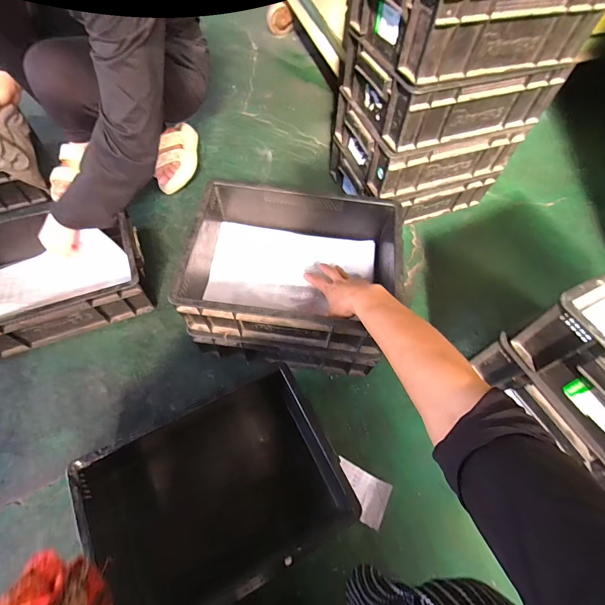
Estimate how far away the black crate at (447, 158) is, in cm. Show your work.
Edge pixels: (337, 108), (524, 140)
Actual size ≈ 42.3 cm
Size in pixels = √((524 − 337)² + (140 − 108)²) = 190 px
Focal length ≈ 350 px
Distance from the camera = focal length × actual size / size in pixels = 350 × 42.3 / 190 = 77.9 cm
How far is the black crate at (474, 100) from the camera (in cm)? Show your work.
Edge pixels: (345, 56), (563, 84)
Actual size ≈ 42.5 cm
Size in pixels = √((563 − 345)² + (84 − 56)²) = 220 px
Distance from the camera = focal length × actual size / size in pixels = 350 × 42.5 / 220 = 67.6 cm
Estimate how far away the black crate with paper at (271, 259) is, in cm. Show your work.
Edge pixels: (183, 261), (403, 287)
Actual size ≈ 38.6 cm
Size in pixels = √((403 − 183)² + (287 − 261)²) = 222 px
Distance from the camera = focal length × actual size / size in pixels = 350 × 38.6 / 222 = 60.9 cm
